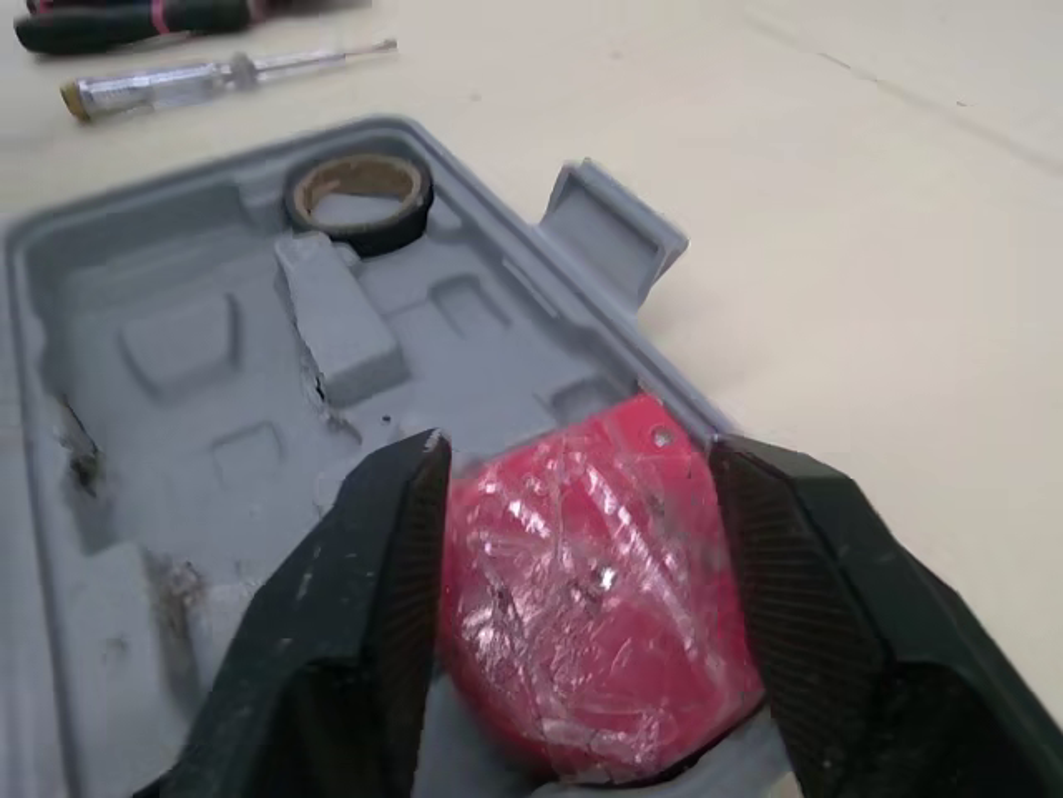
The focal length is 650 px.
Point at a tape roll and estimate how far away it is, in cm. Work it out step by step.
Position in the image: (359, 173)
Endpoints: (286, 205), (431, 205)
Size in the image = 431 − 286 = 145 px
Actual size ≈ 4.1 cm
Distance = focal length × actual size ÷ size in the image = 650 × 4.1 ÷ 145 = 18.4 cm
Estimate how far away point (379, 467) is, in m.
0.10
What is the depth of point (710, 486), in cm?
11.6
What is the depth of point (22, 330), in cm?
15.1
